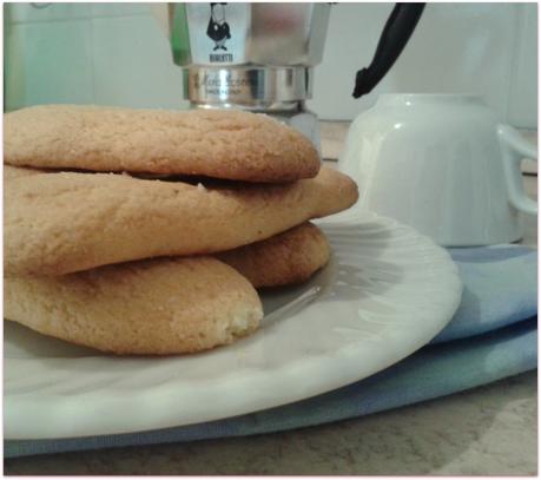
### From the camera, how far is the stack of cookies at <156, 222>? No need to be exact.
290 mm.

### What's the depth to the white ceramic plate at <258, 368>? No need to be exact.
265 mm.

### Which lies at the greater depth: the white ceramic cup at <440, 168> or the light blue cloth at <414, 377>?
The white ceramic cup.

### Work out how far the golden brown cookie at <149, 217> is from the camera's viewpoint. No need to be exact.
288 mm.

